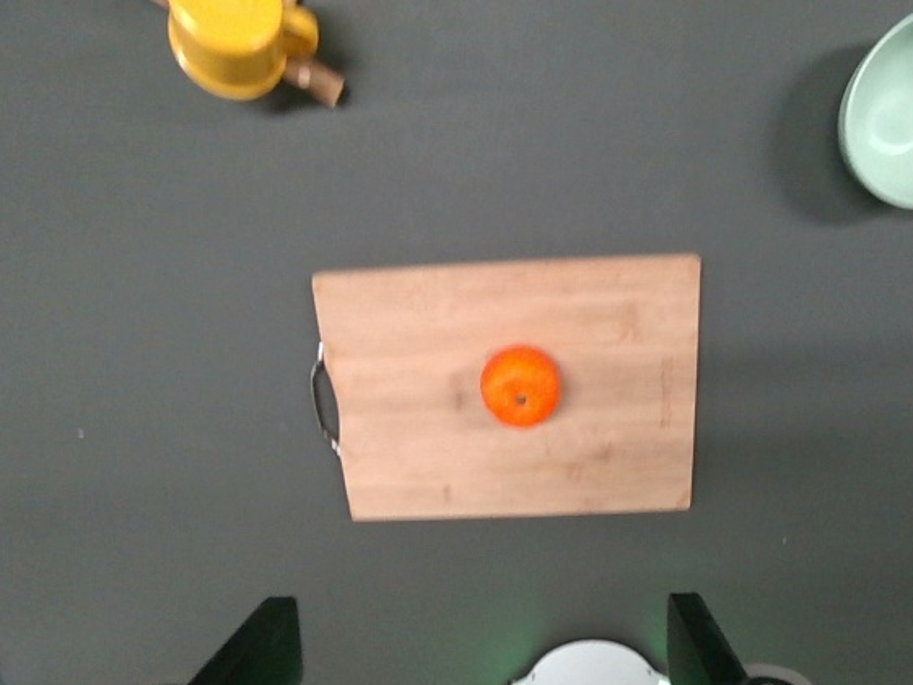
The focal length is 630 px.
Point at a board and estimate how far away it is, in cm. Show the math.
Position in the image: (415, 440)
Edges: (336, 395), (696, 382)
Span in pixels = sqrt((696 - 336)^2 + (395 - 382)^2) = 360 px
Physical span ≈ 32.4 cm
Depth = focal length * physical span / span in pixels = 630 * 32.4 / 360 = 56.7 cm
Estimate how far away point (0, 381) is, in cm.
58.7
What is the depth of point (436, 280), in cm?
53.8
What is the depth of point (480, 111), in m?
0.504
